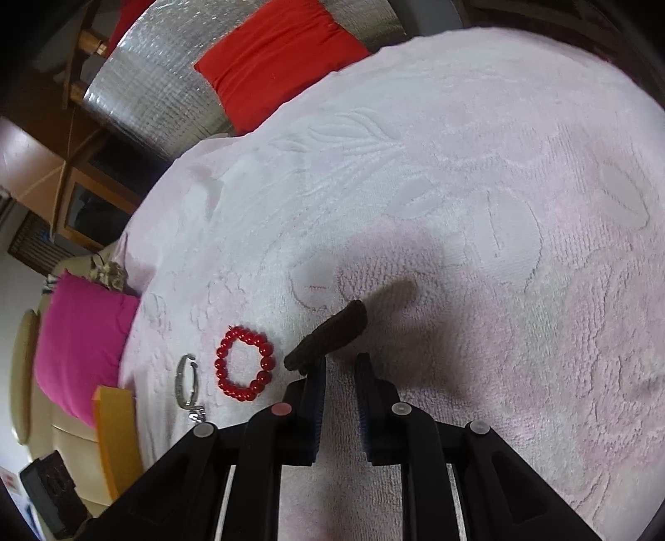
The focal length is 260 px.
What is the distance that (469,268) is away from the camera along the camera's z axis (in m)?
0.12

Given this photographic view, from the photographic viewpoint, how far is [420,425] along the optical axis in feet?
0.21

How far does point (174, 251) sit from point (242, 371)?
345 millimetres

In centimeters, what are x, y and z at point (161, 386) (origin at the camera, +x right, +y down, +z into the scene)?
(-22.7, 12.1, 25.8)

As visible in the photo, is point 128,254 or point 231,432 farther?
point 128,254

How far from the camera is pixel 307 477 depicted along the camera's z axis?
0.12 metres

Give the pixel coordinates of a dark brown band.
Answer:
[331, 333]

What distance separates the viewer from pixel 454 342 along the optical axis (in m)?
0.11

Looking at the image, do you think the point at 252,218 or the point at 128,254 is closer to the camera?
the point at 252,218

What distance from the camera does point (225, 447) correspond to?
0.06 meters

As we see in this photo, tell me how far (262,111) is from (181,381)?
60.5cm

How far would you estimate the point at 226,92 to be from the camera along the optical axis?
49.7 centimetres

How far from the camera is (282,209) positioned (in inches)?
8.61

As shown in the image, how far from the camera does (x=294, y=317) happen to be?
0.539 ft

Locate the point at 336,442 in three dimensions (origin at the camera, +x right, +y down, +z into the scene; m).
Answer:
(0.000, 0.080, 0.120)

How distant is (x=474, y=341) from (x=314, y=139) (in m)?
0.26

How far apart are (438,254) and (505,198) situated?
0.06 m
